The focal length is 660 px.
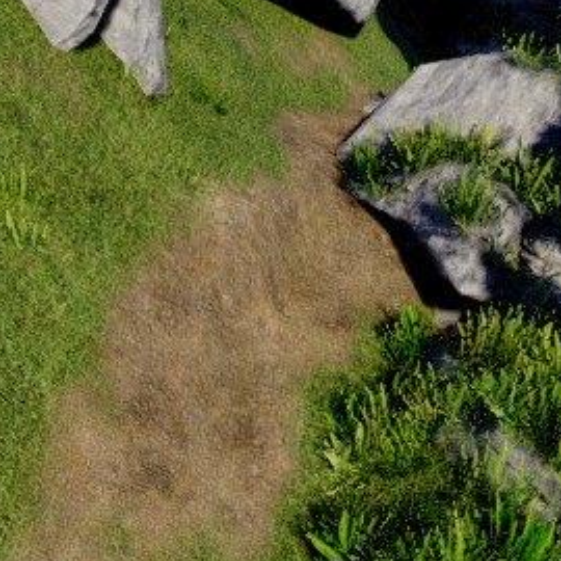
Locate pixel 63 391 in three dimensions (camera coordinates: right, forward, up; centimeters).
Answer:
(-163, 558, -80)

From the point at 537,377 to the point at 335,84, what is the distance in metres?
7.61

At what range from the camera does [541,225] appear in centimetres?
780

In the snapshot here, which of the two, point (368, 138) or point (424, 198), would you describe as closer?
point (424, 198)

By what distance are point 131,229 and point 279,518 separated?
299 cm

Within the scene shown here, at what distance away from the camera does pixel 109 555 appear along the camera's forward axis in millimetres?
5279

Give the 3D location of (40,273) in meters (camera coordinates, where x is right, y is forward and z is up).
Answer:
(-1.96, 5.90, 0.12)

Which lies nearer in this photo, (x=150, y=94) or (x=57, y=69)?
(x=57, y=69)

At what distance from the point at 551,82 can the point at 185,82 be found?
5.02 meters

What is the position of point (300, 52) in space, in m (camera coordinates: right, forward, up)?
(0.40, 12.05, 4.31)

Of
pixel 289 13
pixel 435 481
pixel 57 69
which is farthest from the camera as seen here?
pixel 289 13

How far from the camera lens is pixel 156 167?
7.40 m

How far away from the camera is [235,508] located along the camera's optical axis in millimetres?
6018

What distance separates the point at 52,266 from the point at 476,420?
4130mm

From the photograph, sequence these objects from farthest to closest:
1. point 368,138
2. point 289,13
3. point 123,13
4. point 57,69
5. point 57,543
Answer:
point 289,13, point 368,138, point 123,13, point 57,69, point 57,543

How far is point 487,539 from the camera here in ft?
17.9

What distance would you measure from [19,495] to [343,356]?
11.6 feet

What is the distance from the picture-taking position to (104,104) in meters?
7.24

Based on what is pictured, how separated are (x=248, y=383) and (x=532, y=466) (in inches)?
110

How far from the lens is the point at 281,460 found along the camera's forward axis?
255 inches

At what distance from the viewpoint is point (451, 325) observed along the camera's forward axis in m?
8.41

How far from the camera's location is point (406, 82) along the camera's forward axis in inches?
393

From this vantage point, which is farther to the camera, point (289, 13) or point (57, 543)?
point (289, 13)
